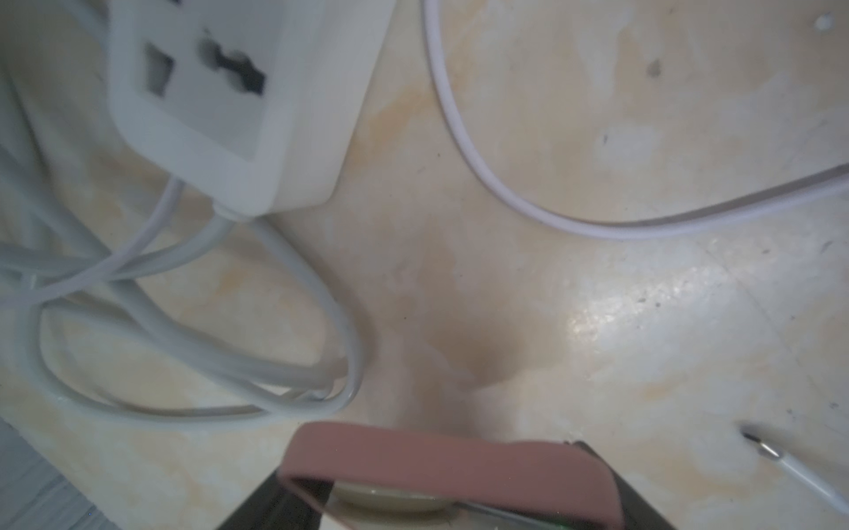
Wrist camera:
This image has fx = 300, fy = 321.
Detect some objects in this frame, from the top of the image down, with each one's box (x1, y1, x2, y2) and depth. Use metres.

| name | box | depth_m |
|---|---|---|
| white cable | [423, 0, 849, 240] | 0.080 |
| white power strip | [107, 0, 395, 220] | 0.068 |

